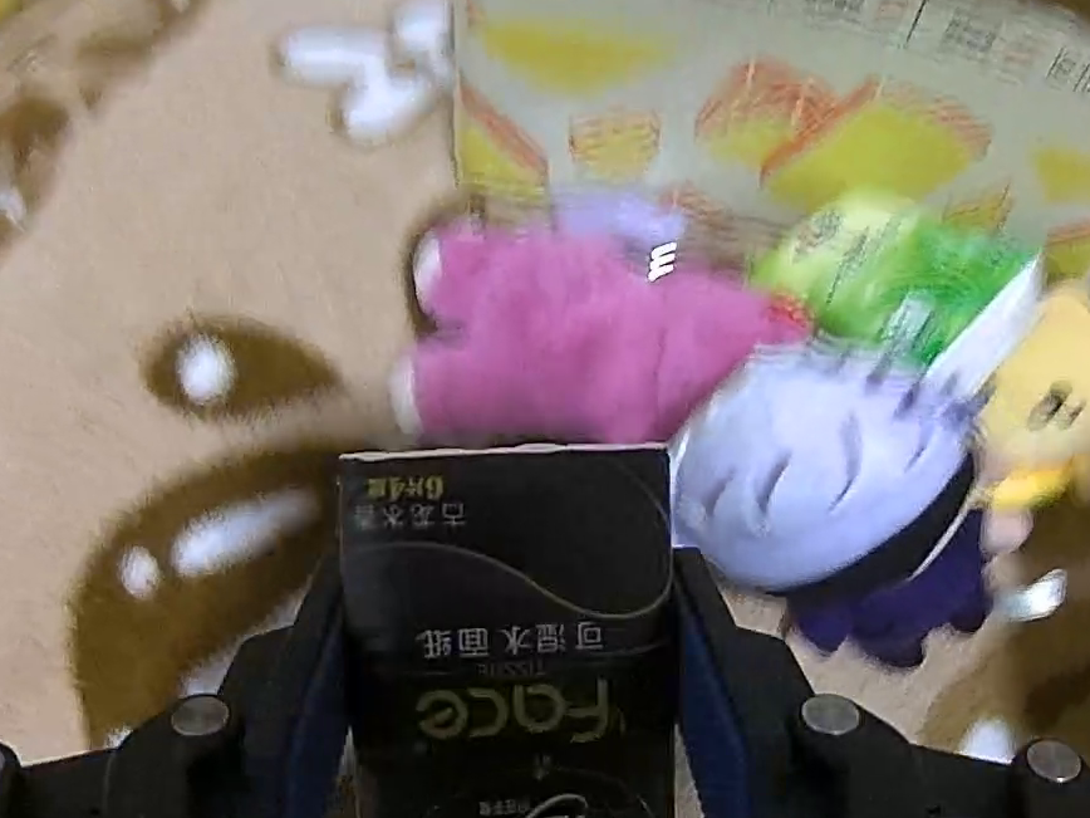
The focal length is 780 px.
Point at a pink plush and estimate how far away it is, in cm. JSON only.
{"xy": [556, 339], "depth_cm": 20.3}
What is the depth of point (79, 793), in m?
0.066
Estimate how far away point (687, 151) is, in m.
0.251
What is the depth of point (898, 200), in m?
0.251
